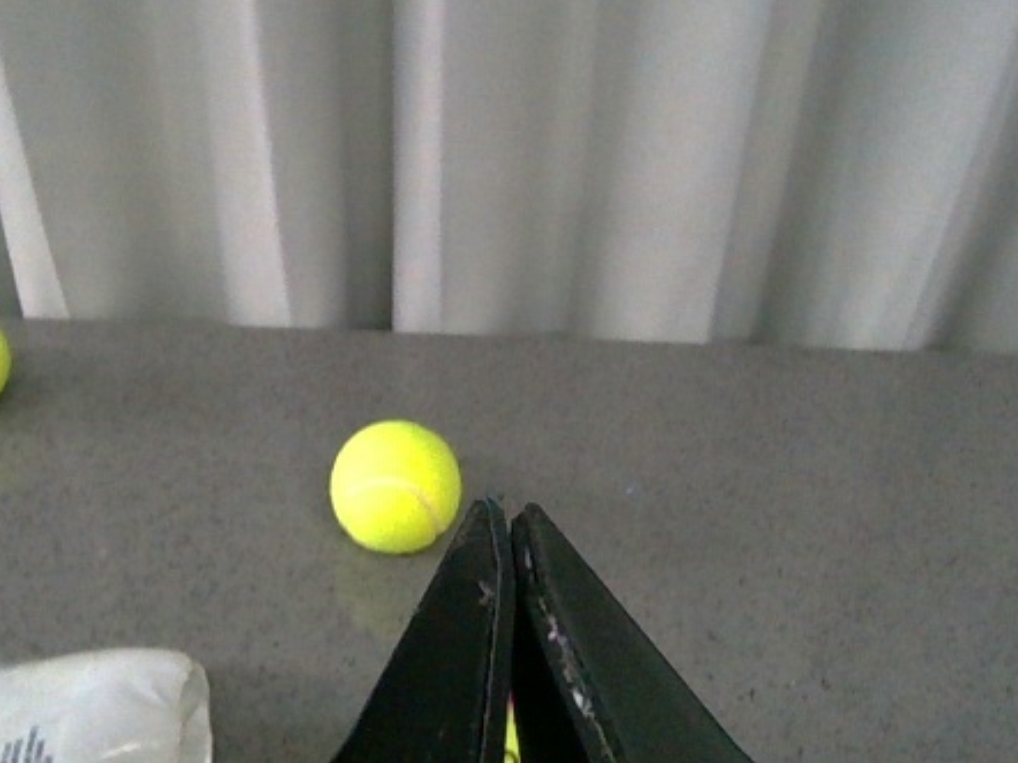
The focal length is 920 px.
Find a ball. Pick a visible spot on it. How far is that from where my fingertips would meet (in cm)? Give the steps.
Where the fingertips would meet: at (482, 527), depth: about 10.0 cm
Ball: at (397, 478), depth: about 45.6 cm
Forward = object depth - fingertip depth = 45.6 - 10.0 = 35.6 cm
Right of the fingertips: about -1.5 cm
Down from the fingertips: about 5.5 cm
Distance = sqrt(forward^2 + right^2 + down^2) = sqrt(35.6^2 + (-1.5)^2 + 5.5^2) = 36.1 cm
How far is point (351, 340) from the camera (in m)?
0.676
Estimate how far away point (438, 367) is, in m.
0.644
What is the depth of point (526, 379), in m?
0.634
